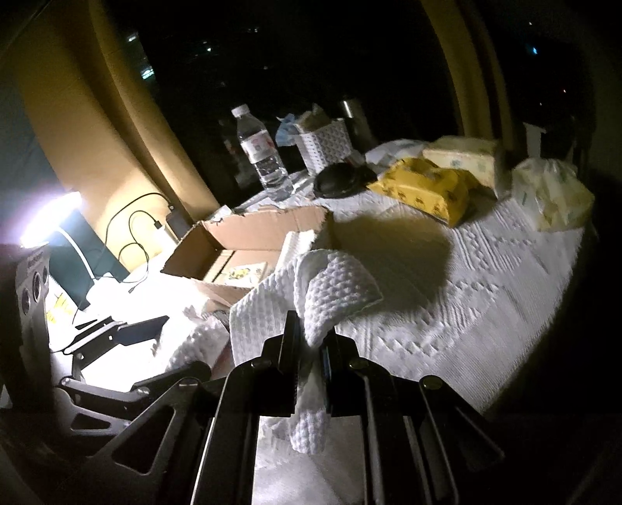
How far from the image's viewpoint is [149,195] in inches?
17.08

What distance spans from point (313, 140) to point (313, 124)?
0.040m

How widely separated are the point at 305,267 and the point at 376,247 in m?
0.195

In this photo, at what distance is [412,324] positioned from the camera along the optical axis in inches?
7.96

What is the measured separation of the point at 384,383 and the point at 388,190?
302 mm

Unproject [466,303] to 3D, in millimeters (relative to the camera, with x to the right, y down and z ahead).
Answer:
(152, 48, 190)

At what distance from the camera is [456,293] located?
0.203 meters

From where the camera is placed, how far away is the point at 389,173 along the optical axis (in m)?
0.327

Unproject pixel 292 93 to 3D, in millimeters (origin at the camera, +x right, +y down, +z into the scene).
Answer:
(-41, -419, 523)

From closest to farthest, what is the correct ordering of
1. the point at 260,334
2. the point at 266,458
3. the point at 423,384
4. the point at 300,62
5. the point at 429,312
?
the point at 423,384
the point at 260,334
the point at 266,458
the point at 429,312
the point at 300,62

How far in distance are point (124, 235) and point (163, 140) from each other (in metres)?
0.250

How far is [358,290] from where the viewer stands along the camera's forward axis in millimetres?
104

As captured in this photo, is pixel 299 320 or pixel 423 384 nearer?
pixel 423 384

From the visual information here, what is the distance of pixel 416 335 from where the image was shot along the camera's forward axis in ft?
0.629

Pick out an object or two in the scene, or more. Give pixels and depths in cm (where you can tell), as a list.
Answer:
- pale tissue pack [465,155]: 26.2 cm
- crumpled plastic bag [552,194]
- white waffle-weave cloth [334,287]: 10.8 cm
- worktop [485,295]: 18.5 cm
- yellow wipes pack [425,185]: 27.4 cm
- lit lamp [47,218]

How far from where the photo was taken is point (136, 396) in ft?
0.288

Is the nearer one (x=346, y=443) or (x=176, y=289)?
(x=346, y=443)

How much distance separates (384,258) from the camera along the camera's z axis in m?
0.277
